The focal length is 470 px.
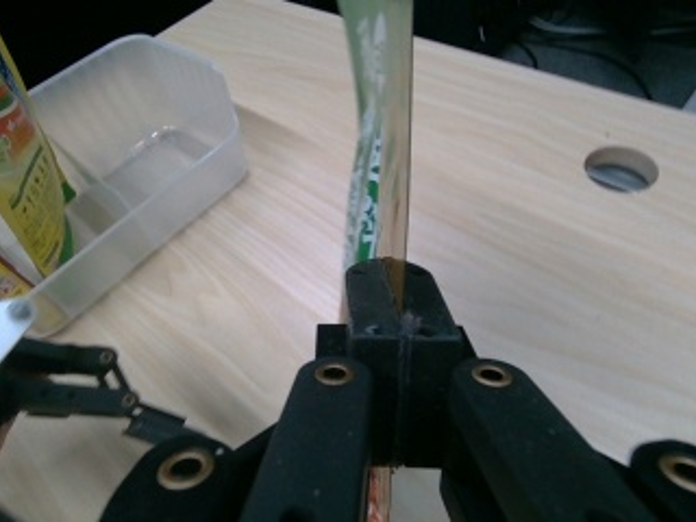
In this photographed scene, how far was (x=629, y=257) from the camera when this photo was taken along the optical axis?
30.7 centimetres

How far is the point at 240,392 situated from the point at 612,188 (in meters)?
0.299

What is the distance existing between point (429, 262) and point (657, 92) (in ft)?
4.817

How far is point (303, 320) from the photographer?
31.5 cm

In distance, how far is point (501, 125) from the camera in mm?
401

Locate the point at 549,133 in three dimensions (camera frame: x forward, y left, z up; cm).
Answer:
(38.6, -16.3, 10.3)

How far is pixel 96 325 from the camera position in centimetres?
33.8

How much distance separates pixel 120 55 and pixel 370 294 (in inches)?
16.26

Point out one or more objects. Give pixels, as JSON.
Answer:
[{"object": "pouch", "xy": [377, 131]}]

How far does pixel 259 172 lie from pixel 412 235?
0.150 m

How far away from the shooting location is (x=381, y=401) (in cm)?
7.8

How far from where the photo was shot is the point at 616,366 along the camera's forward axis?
0.874 feet

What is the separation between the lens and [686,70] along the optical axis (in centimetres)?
144.9

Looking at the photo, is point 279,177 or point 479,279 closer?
point 479,279

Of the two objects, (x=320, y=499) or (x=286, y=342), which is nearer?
(x=320, y=499)

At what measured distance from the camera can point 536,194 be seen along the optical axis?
350 millimetres

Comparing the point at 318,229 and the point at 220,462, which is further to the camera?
the point at 318,229

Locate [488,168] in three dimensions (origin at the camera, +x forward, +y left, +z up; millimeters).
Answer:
(373, -110, 73)
